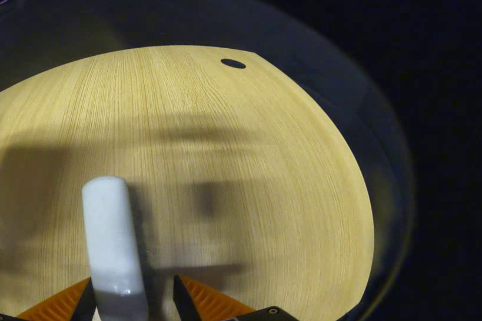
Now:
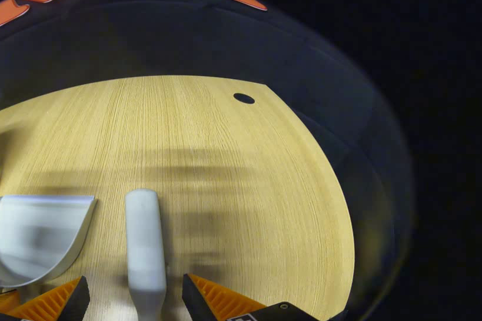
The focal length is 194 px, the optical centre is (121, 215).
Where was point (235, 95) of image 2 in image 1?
[223, 60]
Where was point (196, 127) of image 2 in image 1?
[179, 94]
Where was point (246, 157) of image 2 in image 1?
[244, 123]
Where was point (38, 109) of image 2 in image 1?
[6, 101]
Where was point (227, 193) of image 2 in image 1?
[227, 167]
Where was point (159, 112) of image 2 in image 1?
[134, 82]
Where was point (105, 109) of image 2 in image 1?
[72, 88]
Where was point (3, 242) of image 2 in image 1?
moved
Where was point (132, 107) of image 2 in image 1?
[102, 81]
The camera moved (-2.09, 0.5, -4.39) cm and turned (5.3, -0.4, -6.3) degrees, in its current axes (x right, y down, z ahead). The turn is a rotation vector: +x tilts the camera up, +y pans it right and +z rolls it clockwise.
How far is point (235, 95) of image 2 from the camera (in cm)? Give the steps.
In image 1: (223, 60)
Lens distortion: too large to triangulate
Estimated depth ≈ 26.4 cm
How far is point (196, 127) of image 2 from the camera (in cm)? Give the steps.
In image 1: (179, 94)
Lens distortion: too large to triangulate
Estimated depth ≈ 23.9 cm
